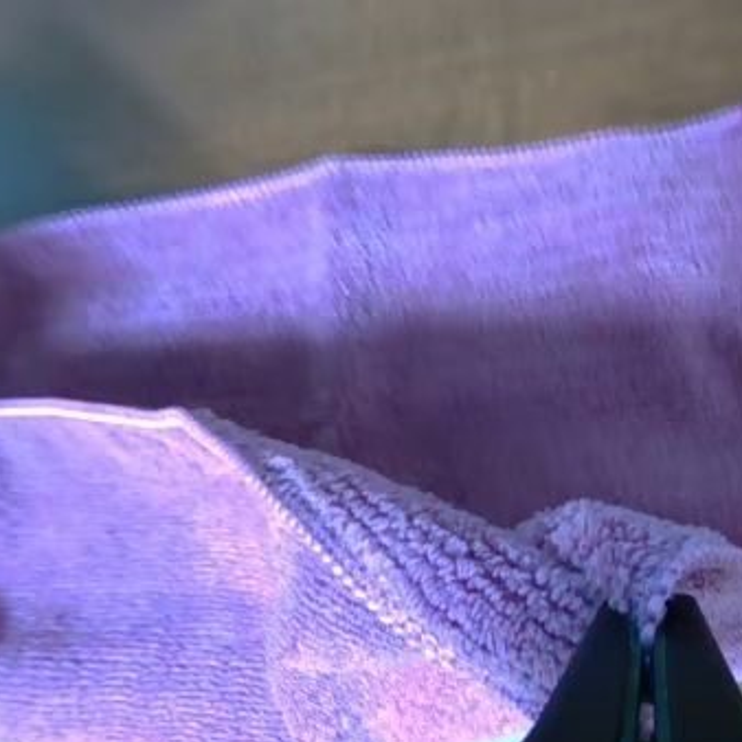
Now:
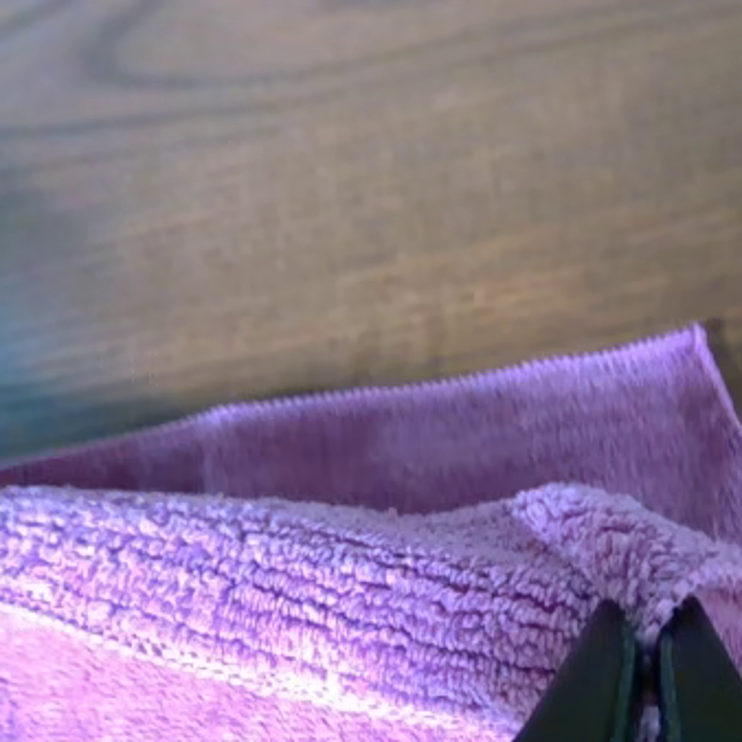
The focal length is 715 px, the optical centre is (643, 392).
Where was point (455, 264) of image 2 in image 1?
[527, 46]
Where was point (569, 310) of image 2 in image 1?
[631, 91]
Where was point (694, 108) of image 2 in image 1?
out of view
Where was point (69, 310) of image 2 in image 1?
[170, 79]
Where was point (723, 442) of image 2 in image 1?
out of view
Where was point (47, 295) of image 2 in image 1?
[149, 65]
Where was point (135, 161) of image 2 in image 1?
out of view
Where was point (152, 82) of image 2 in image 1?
out of view
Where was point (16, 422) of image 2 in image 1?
[131, 177]
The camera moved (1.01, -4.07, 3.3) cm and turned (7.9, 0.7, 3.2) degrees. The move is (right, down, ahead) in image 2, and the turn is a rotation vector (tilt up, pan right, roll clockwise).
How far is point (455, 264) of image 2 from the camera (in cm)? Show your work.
Match in image 1: (527, 46)
Lens distortion: small
With the camera's turn undone = (527, 46) rotated by (-7.9, -0.7, -3.2) degrees = (509, 167)
Disparity in y = 167 − 264 = -97 px
Pixels from centre = 167 − 392 = -225 px
Depth = (focal length × move down − pixels from centre × move ahead) ÷ disparity = (715 × (-4.07) − (-225) × 3.3) ÷ (-97) = (-2910.05 − (-742.5)) ÷ (-97) = -2167.55 ÷ (-97) = 22.3 cm
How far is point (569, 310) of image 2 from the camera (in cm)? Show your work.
Match in image 1: (631, 91)
Lens distortion: small
With the camera's turn undone = (631, 91) rotated by (-7.9, -0.7, -3.2) degrees = (610, 203)
Disparity in y = 203 − 310 = -107 px
Pixels from centre = 203 − 392 = -189 px
Depth = (focal length × move down − pixels from centre × move ahead) ÷ disparity = (715 × (-4.07) − (-189) × 3.3) ÷ (-107) = (-2910.05 − (-623.7)) ÷ (-107) = -2286.35 ÷ (-107) = 21.4 cm
